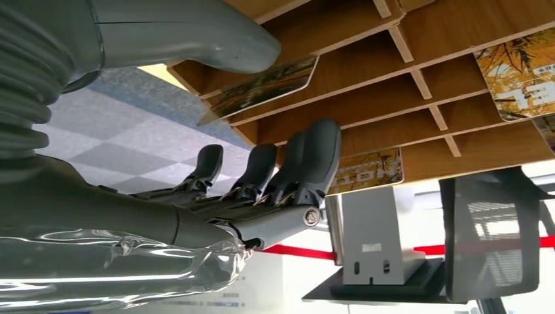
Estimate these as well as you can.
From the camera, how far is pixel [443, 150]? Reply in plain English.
Around 0.221 m.
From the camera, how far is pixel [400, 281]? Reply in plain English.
Around 1.087 m.
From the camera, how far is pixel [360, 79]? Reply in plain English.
Around 0.167 m.
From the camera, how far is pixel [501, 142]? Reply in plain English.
Around 0.209 m.
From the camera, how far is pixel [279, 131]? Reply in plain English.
Around 0.205 m.
